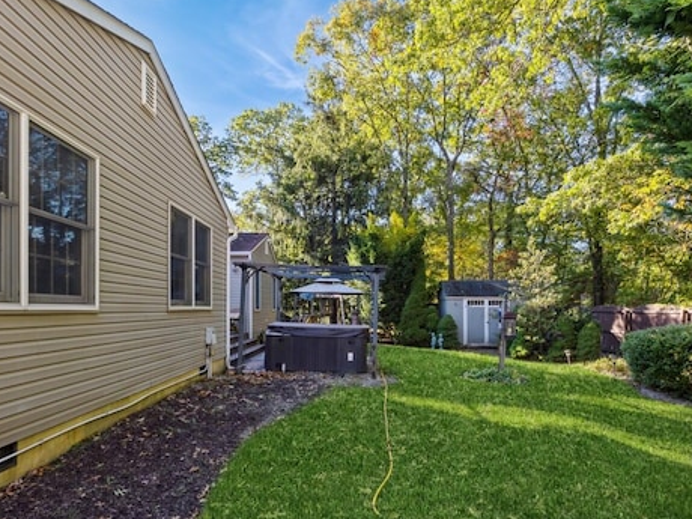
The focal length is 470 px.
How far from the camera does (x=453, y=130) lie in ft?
70.0

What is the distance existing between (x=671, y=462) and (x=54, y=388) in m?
5.63

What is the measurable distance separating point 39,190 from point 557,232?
64.0 feet

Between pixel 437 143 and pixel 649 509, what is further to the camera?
pixel 437 143

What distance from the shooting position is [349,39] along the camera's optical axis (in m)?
21.6

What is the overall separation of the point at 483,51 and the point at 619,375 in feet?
24.1

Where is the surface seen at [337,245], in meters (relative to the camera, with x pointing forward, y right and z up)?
(22.78, -0.39, 0.66)

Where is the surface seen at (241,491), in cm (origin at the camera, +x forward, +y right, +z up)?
(358, -79, -175)

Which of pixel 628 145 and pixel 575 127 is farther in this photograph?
pixel 575 127

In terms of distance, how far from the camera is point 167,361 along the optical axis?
652 cm

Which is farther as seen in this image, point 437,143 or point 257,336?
point 437,143

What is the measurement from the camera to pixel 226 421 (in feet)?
17.7

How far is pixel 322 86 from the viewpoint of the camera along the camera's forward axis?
21.5 meters

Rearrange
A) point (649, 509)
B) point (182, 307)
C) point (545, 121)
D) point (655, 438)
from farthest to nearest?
point (545, 121), point (182, 307), point (655, 438), point (649, 509)

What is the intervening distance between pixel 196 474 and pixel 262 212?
67.9 ft

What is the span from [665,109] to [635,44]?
177 centimetres

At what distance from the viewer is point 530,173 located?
22.1 m

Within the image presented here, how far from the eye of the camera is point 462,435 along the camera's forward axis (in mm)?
5050

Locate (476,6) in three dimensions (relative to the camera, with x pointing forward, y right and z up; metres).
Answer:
(6.80, 1.89, 3.66)

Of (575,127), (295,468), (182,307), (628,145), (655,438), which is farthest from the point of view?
(575,127)

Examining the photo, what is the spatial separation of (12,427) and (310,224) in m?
19.0

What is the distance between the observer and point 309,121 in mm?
23251

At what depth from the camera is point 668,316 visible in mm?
11992
